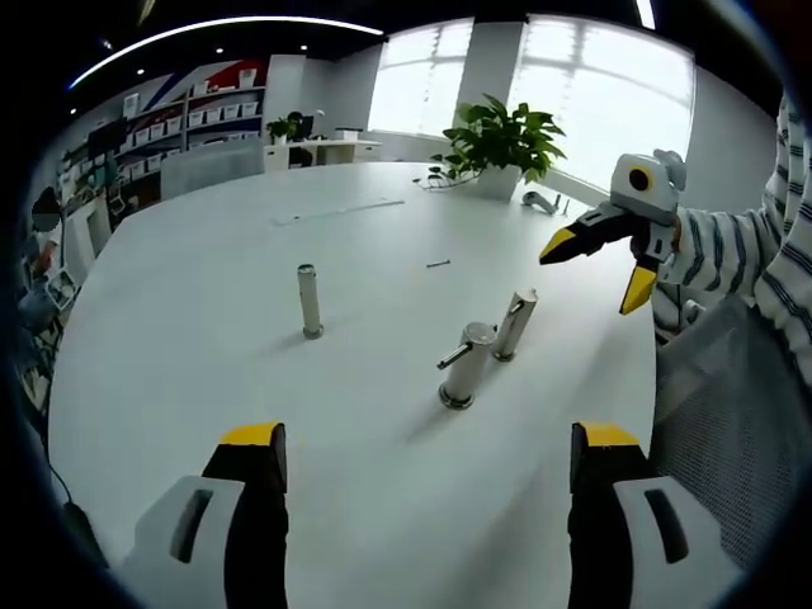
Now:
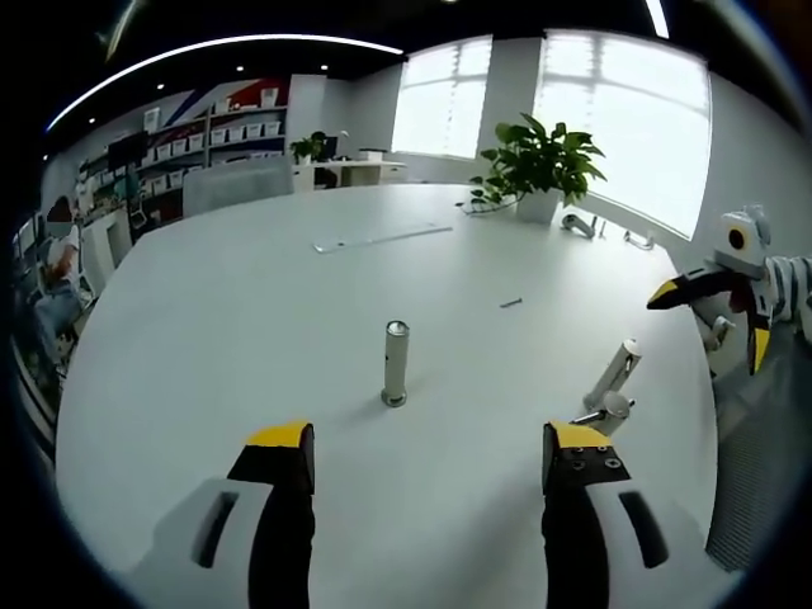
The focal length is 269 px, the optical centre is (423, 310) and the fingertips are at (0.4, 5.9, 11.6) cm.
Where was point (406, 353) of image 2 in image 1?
[315, 289]
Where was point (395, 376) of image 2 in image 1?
[310, 312]
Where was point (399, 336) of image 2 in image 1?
[305, 274]
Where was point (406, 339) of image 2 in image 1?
[313, 277]
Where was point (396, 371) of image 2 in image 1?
[309, 306]
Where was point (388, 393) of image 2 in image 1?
[308, 329]
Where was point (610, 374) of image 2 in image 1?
[508, 320]
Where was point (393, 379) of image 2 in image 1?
[310, 316]
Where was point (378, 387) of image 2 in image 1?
[303, 326]
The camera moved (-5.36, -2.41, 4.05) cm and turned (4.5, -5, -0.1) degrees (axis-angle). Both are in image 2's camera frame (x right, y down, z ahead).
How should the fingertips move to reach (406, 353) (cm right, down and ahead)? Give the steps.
Same point in image 1: (315, 289)
Lens distortion: too large to triangulate
Estimated depth ≈ 15.6 cm
Right of the camera = (x - centre x) × depth / focal length = (406 - 423) × 15.6 / 269 = -1.0 cm
Down from the camera = (y - centre y) × depth / focal length = (353 - 310) × 15.6 / 269 = 2.5 cm
Offset = (right, down, depth) - fingertips = (-1.0, 2.5, 15.6) - (0.4, 5.9, 11.6) = (-1.4, -3.4, 4.0) cm
Between the fingers? no
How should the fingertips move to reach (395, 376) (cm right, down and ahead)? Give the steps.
Same point in image 1: (310, 312)
Lens distortion: too large to triangulate
Estimated depth ≈ 16.3 cm
Right of the camera = (x - centre x) × depth / focal length = (395 - 423) × 16.3 / 269 = -1.7 cm
Down from the camera = (y - centre y) × depth / focal length = (376 - 310) × 16.3 / 269 = 4.0 cm
Offset = (right, down, depth) - fingertips = (-1.7, 4.0, 16.3) - (0.4, 5.9, 11.6) = (-2.1, -1.9, 4.7) cm
Between the fingers? no
